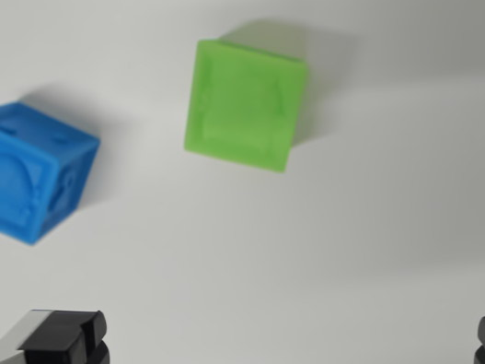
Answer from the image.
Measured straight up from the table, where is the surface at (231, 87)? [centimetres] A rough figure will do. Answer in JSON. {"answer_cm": 5}
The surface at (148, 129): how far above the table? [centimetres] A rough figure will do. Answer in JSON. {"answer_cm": 0}
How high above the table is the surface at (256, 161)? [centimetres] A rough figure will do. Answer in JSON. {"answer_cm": 5}
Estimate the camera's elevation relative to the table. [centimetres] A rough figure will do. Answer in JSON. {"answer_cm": 29}
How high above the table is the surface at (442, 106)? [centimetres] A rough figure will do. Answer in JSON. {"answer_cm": 0}
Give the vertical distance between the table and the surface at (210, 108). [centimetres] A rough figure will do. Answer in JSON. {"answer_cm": 5}
